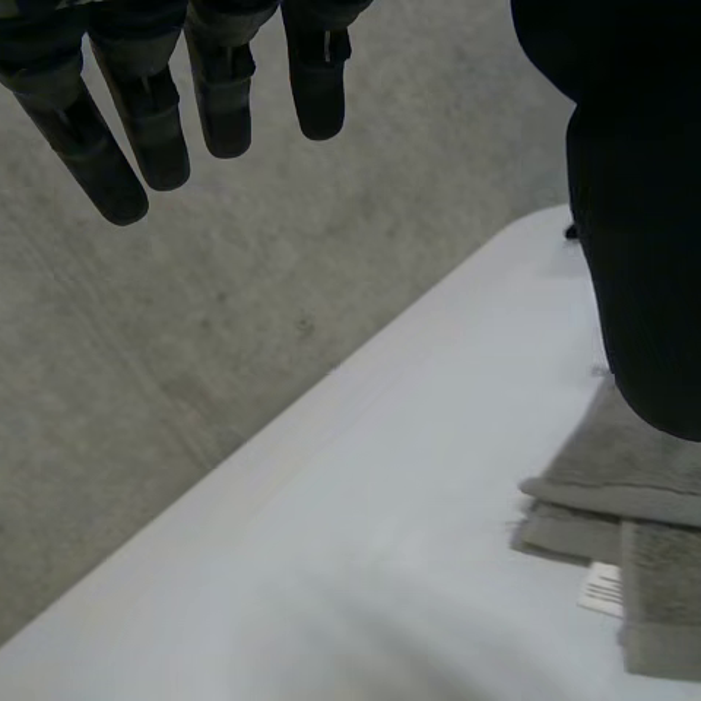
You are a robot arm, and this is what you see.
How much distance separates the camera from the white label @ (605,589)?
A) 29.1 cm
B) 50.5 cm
A
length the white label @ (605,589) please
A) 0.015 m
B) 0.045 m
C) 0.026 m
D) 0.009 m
C
